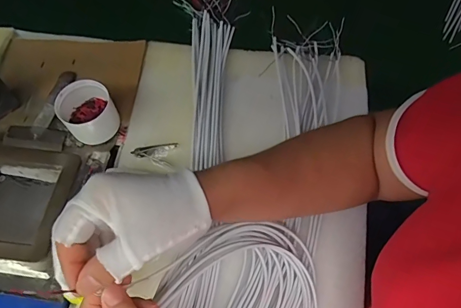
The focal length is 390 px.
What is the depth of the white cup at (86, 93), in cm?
49.5
